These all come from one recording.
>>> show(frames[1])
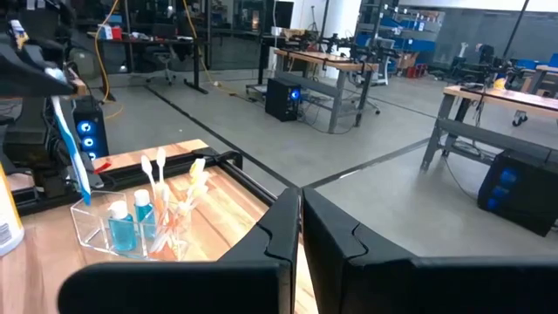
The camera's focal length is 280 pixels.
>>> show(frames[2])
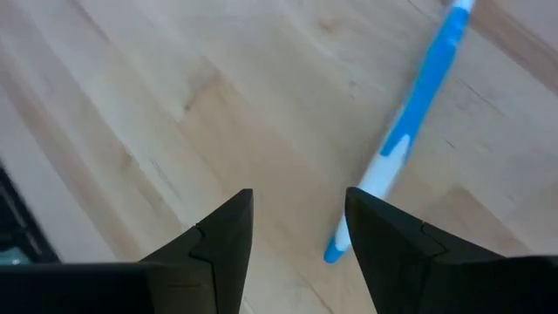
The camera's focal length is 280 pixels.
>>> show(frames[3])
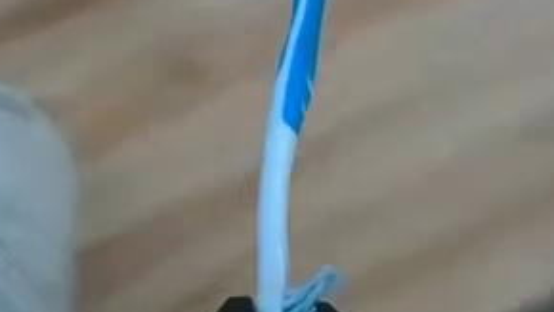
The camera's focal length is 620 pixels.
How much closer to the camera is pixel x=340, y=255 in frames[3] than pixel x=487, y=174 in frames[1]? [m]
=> 1.88
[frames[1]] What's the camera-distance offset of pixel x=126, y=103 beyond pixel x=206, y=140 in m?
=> 0.82
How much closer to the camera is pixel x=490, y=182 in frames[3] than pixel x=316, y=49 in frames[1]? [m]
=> 3.54
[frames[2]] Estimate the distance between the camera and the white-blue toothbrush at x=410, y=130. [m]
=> 0.11
